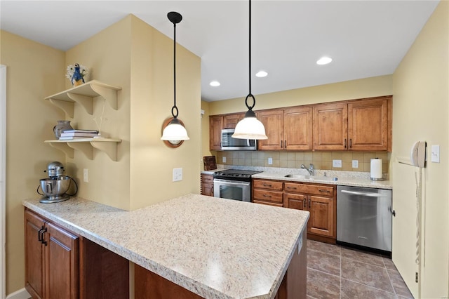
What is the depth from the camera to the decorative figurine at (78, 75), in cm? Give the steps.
Opposite edges: (76, 63), (77, 85)
Physical size across the line of sight ≈ 18.2 cm
Size in pixels = √((77 − 76)² + (85 − 63)²) = 22 px
Focal length ≈ 200 px
Distance from the camera = focal length × physical size ÷ size in pixels = 200 × 18.2 ÷ 22 = 165.5 cm
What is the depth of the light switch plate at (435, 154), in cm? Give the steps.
Opposite edges: (435, 144), (435, 162)
Physical size across the line of sight ≈ 12.6 cm
Size in pixels = 162 − 144 = 18 px
Distance from the camera = focal length × physical size ÷ size in pixels = 200 × 12.6 ÷ 18 = 140.0 cm
